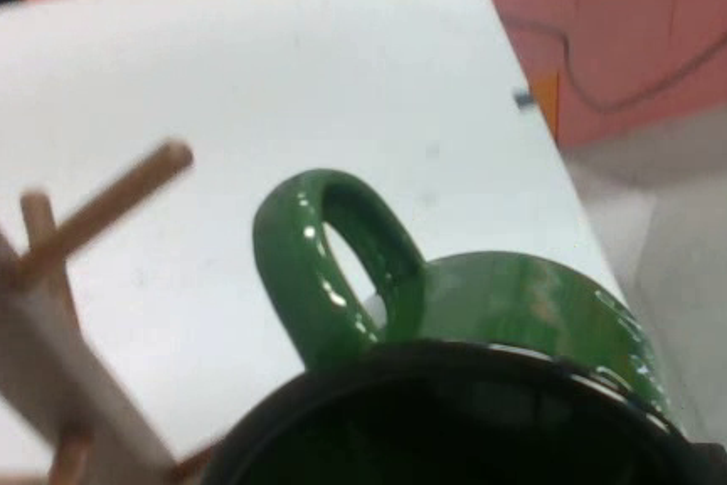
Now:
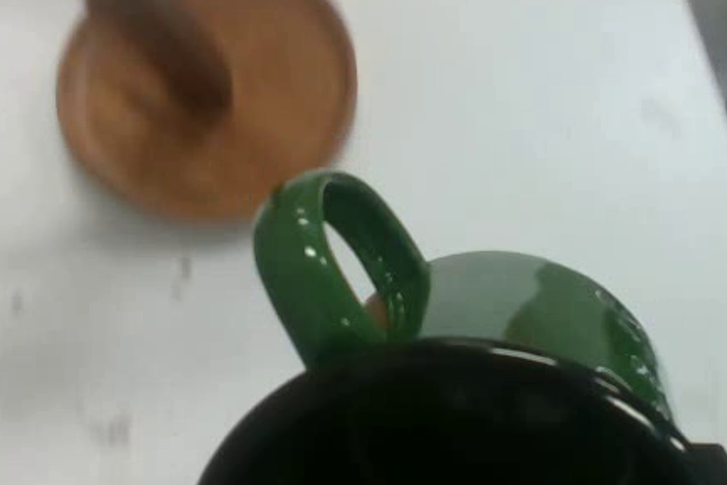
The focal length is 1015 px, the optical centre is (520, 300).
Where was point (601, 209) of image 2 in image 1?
out of view
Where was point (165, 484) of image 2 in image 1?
out of view
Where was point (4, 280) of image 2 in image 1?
out of view
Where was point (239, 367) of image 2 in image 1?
out of view
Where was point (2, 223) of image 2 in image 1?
out of view
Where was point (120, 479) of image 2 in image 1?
out of view
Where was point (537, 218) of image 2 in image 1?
out of view
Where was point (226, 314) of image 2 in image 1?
out of view
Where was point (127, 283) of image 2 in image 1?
out of view
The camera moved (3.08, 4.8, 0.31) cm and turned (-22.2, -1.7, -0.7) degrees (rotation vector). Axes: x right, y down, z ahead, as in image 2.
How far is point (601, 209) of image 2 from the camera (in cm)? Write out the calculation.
Match in image 1: out of view, so can't triangulate
Depth by eye ≈ 50.8 cm
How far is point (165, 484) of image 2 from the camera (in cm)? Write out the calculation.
Match in image 1: out of view, so can't triangulate
Depth by eye ≈ 48.5 cm
